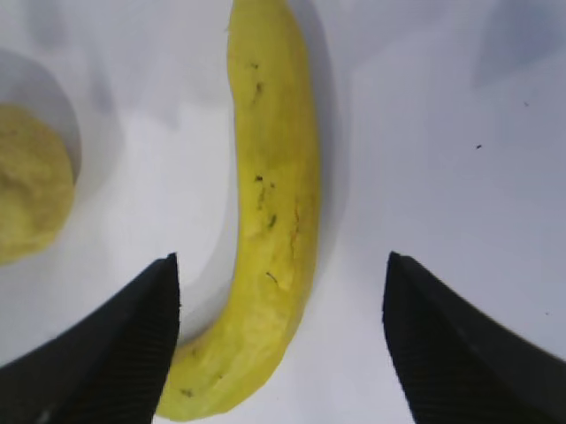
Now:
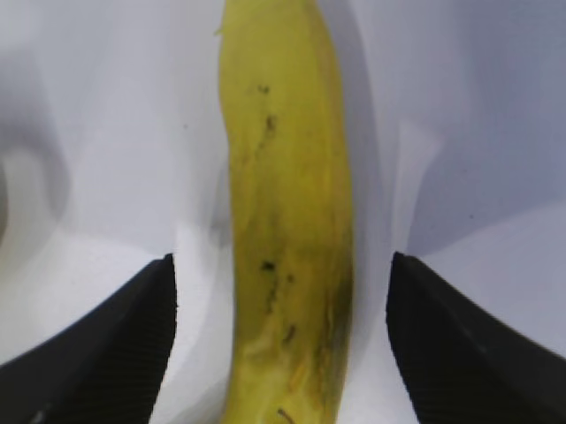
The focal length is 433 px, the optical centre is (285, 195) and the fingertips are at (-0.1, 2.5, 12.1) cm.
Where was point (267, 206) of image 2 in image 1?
[257, 139]
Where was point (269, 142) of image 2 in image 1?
[258, 99]
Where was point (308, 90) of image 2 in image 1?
[283, 66]
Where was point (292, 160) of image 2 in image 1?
[273, 110]
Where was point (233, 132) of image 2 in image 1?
[236, 92]
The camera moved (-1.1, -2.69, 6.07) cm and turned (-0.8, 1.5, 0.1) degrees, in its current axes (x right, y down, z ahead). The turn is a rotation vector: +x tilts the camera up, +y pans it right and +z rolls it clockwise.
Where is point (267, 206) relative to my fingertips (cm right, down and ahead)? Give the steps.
Same point in image 1: (257, 139)
Lens distortion: small
Without the rotation = (257, 139) rotated by (0.8, -1.5, -0.1) degrees = (245, 133)
Parallax in y = 133 - 206 = -73 px
Pixels from centre = 133 - 195 = -62 px
Depth = (focal length · move down - pixels from centre · move ahead) / parallax = (433 · (-2.69) - (-62) · 6.07) / (-73) = (-1164.77 - (-376.34)) / (-73) = -788.43 / (-73) = 10.8 cm
Right of the camera = (x - centre x) · depth / focal length = (267 - 285) · 10.8 / 433 = -0.4 cm
Down from the camera = (y - centre y) · depth / focal length = (206 - 195) · 10.8 / 433 = 0.3 cm
From the fingertips = (right, down, depth) - fingertips = (-0.4, 0.3, 10.8) - (-0.1, 2.5, 12.1) = (-0.3, -2.2, -1.3) cm
Between the fingers? no
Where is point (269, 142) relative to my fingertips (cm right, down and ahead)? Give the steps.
Same point in image 1: (258, 99)
Lens distortion: small
Without the rotation = (258, 99) rotated by (0.8, -1.5, -0.1) degrees = (246, 92)
Parallax in y = 92 - 142 = -50 px
Pixels from centre = 92 - 195 = -103 px
Depth = (focal length · move down - pixels from centre · move ahead) / parallax = (433 · (-2.69) - (-103) · 6.07) / (-50) = (-1164.77 - (-625.21)) / (-50) = -539.56 / (-50) = 10.8 cm
Right of the camera = (x - centre x) · depth / focal length = (269 - 285) · 10.8 / 433 = -0.4 cm
Down from the camera = (y - centre y) · depth / focal length = (142 - 195) · 10.8 / 433 = -1.3 cm
From the fingertips = (right, down, depth) - fingertips = (-0.4, -1.3, 10.8) - (-0.1, 2.5, 12.1) = (-0.3, -3.8, -1.3) cm
Between the fingers? no
